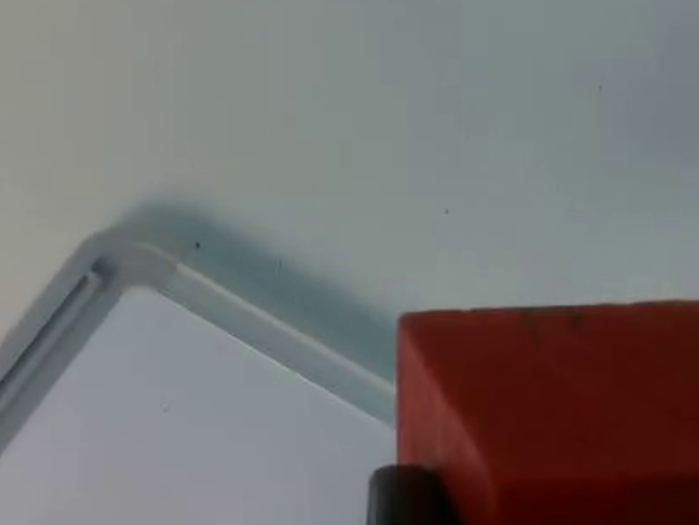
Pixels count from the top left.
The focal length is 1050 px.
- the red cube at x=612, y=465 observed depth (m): 0.103
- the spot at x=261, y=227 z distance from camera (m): 0.310
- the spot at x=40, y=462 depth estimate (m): 0.254
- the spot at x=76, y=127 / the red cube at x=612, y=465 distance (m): 0.245
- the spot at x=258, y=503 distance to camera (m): 0.260
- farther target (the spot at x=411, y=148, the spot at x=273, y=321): spot at x=411, y=148
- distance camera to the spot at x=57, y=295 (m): 0.276
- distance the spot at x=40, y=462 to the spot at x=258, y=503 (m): 0.054
